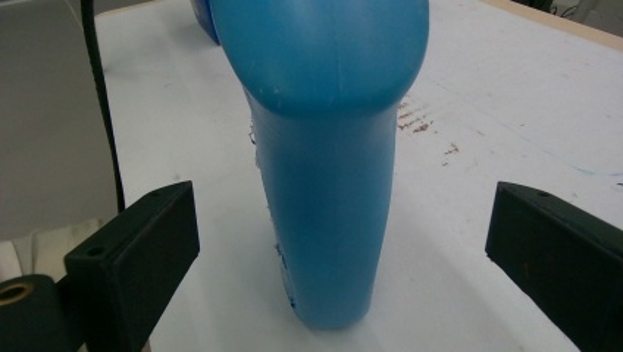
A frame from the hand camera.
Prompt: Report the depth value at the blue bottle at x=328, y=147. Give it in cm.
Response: Roughly 7.4 cm.

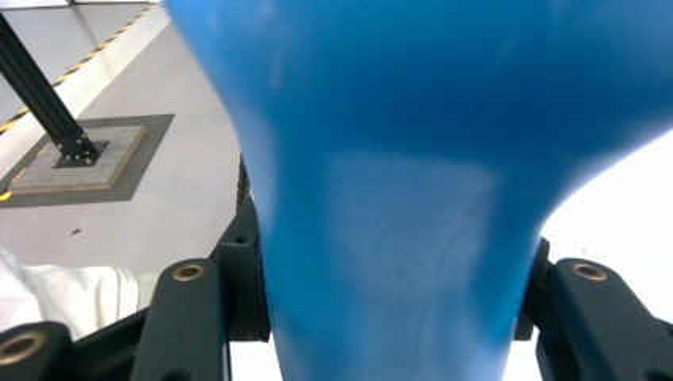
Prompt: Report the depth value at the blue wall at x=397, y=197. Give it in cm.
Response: Roughly 5.0 cm.

